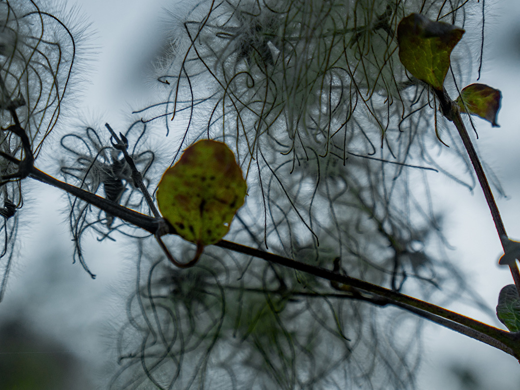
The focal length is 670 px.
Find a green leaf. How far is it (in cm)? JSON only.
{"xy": [202, 192], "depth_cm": 12.9}
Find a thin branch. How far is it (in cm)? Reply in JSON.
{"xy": [493, 205], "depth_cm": 14.5}
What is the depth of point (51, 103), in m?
0.19
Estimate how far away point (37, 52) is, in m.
0.19
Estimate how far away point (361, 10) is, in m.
0.17
